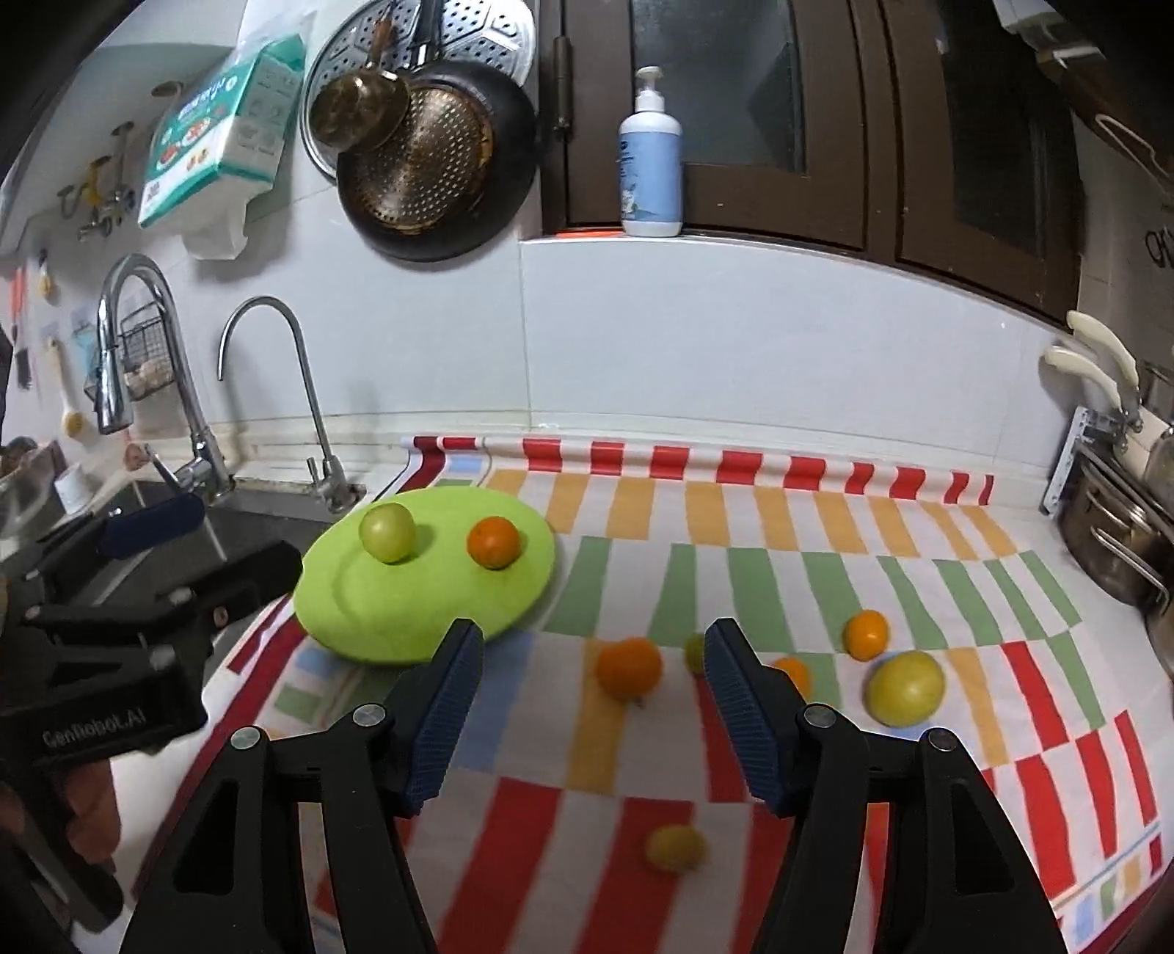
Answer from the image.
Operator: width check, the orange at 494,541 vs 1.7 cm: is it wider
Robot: yes
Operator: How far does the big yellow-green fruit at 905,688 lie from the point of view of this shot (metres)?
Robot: 0.203
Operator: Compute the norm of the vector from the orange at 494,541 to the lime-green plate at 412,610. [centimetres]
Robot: 8.3
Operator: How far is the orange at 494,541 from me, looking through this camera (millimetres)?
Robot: 339
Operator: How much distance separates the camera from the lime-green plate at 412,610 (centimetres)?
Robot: 31.5
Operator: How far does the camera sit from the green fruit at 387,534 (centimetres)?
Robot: 34.0
